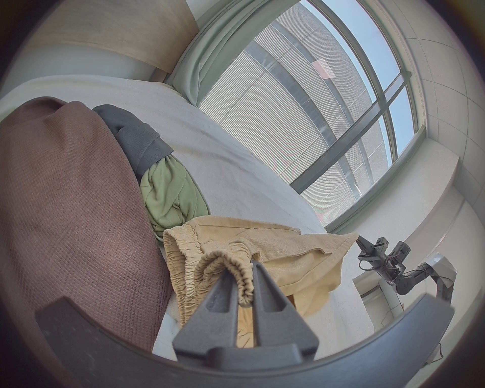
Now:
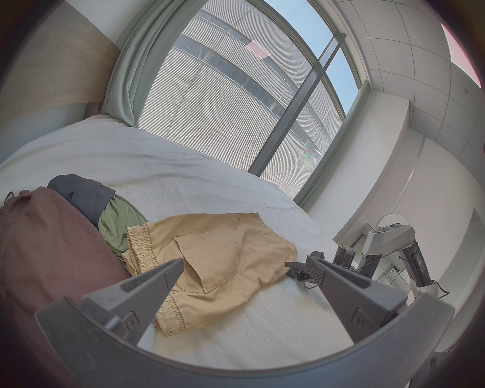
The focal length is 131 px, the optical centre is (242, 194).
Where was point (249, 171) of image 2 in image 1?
[291, 186]
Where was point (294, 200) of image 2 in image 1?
[325, 228]
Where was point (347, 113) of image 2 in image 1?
[400, 155]
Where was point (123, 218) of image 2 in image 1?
[179, 184]
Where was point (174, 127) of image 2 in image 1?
[233, 120]
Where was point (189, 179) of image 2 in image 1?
[243, 172]
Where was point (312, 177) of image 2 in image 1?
[348, 211]
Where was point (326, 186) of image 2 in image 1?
[360, 225]
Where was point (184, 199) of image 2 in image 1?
[239, 190]
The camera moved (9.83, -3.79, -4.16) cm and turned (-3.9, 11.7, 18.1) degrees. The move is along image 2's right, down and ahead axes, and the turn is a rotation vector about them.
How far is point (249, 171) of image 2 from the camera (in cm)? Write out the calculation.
Same point in image 1: (291, 186)
Lens distortion: small
Corrected for the turn = (291, 186) rotated by (3.9, -11.7, -18.1) degrees = (257, 168)
Parallax in x = 257 − 249 = 8 px, too small to triangulate
Depth ≈ 157.4 cm
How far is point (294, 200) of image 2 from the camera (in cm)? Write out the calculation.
Same point in image 1: (325, 228)
Lens distortion: too large to triangulate
Depth ≈ 208.0 cm
